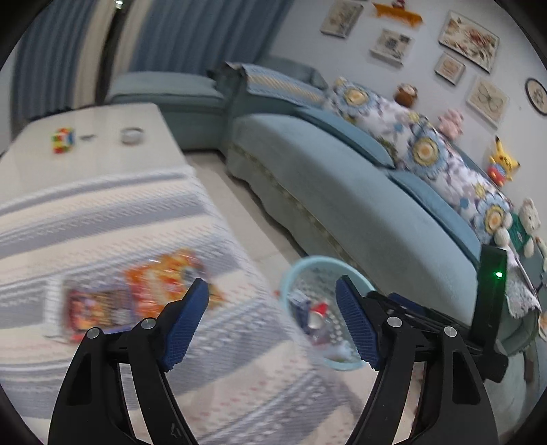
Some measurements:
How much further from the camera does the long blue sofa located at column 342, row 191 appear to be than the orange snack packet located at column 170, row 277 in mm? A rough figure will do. 492 mm
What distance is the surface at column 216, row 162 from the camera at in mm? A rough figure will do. 1290 mm
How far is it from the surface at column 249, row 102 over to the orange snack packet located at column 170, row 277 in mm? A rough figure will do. 1062 mm
